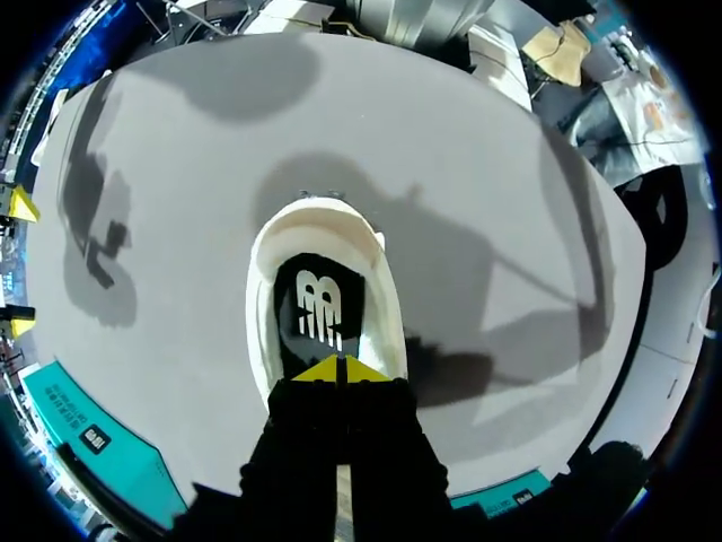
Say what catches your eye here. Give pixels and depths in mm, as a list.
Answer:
- shoe [322,305]: 158 mm

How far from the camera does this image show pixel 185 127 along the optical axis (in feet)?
0.562

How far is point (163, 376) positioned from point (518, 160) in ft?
1.565

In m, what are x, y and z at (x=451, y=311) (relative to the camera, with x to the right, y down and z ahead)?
(0.092, 0.038, 0.208)

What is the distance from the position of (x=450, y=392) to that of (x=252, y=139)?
32.1 cm

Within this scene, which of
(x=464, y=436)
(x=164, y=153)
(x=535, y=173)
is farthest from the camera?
(x=464, y=436)

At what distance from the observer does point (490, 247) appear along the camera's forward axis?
20.7 centimetres

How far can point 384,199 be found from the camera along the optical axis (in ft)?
0.641

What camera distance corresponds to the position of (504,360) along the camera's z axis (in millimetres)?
221

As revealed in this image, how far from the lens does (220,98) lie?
0.172m

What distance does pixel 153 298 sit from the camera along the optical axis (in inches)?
7.23

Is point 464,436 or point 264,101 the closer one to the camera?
point 264,101

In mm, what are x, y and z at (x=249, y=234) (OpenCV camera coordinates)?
(-88, -31, 189)

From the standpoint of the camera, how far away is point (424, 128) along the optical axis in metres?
0.192

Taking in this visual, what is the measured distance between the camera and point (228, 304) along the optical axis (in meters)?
0.192

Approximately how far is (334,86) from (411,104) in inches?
3.04

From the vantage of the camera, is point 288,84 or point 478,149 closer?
point 288,84

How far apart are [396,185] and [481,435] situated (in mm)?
327
